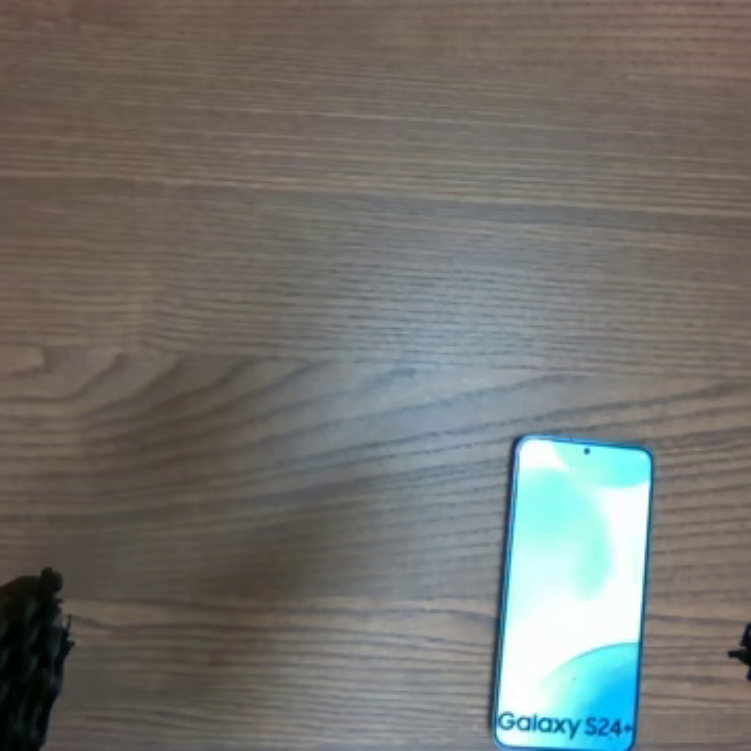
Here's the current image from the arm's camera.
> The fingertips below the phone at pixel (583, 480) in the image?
yes
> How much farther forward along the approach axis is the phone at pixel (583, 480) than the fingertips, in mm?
222mm
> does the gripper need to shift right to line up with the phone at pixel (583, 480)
yes
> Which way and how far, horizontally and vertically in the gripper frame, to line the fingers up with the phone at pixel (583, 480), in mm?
right by 102mm, down by 131mm
